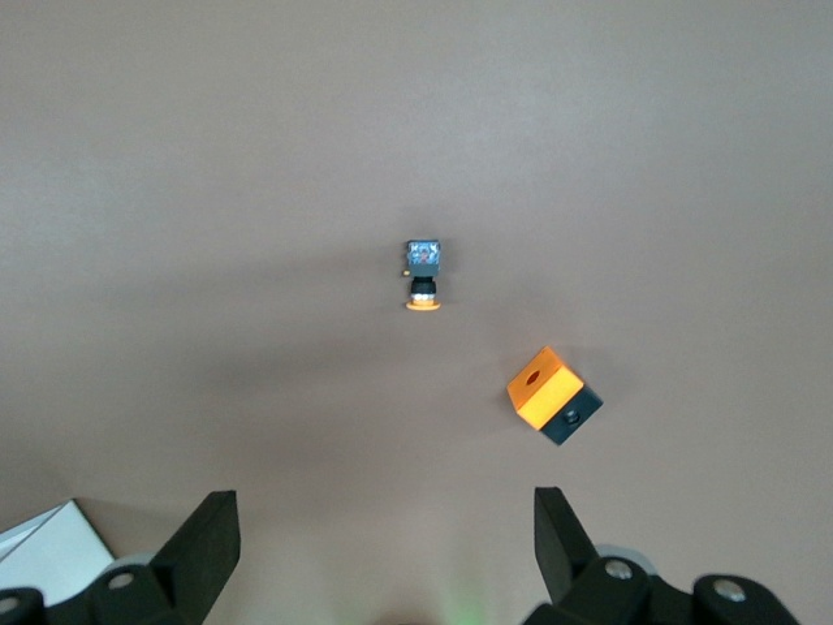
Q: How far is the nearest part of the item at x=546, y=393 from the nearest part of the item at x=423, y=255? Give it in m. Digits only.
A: 0.13
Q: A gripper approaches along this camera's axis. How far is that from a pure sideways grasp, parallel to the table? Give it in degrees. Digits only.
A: 76
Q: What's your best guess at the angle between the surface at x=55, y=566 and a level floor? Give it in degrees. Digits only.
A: 87
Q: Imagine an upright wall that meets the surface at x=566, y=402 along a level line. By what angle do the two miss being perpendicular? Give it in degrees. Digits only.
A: 2
